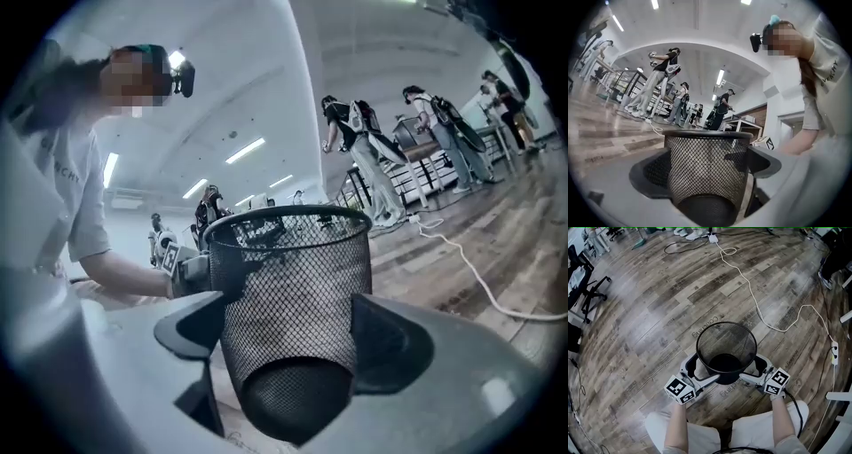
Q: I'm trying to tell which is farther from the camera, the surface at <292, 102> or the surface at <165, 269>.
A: the surface at <292, 102>
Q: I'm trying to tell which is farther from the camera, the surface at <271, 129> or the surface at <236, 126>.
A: the surface at <271, 129>
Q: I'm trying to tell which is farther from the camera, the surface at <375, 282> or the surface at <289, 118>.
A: the surface at <289, 118>
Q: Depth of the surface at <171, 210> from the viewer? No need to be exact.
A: 4.3 m
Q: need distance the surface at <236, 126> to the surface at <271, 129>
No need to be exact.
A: 1.2 m
